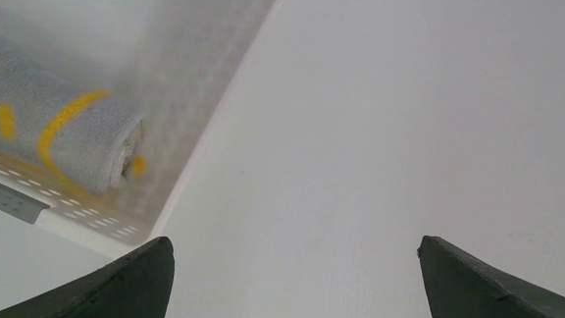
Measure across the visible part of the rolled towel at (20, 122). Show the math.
Physical size ≈ 6.0 cm
Edges: (6, 154), (45, 70)
Apparent size = √((45 − 6)² + (154 − 70)²) = 93 px
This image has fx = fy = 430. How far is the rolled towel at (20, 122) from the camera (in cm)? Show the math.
Depth = focal length × physical size ÷ apparent size = 430 × 6.0 ÷ 93 = 27.7 cm
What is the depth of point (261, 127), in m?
0.354
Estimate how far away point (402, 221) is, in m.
0.373
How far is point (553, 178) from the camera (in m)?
0.405
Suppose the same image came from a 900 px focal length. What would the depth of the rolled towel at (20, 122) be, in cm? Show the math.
Depth = focal length × physical size ÷ apparent size = 900 × 6.0 ÷ 93 = 58.1 cm
